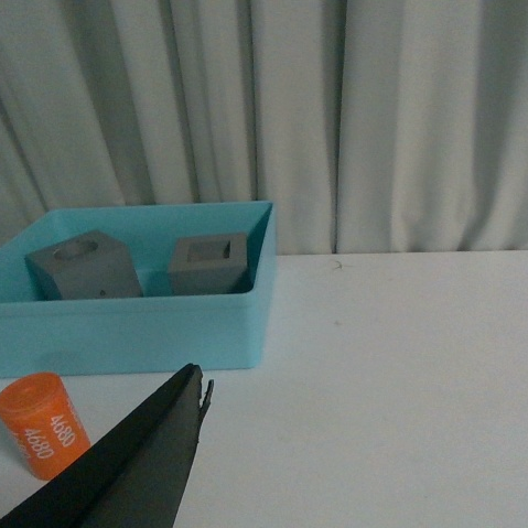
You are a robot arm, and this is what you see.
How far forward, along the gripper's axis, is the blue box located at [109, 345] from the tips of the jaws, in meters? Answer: 0.27
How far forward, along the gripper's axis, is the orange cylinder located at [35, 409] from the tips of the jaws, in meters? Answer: 0.16
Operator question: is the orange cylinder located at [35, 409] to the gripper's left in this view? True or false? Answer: true
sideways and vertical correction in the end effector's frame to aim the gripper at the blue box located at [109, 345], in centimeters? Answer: left 23 / down 22
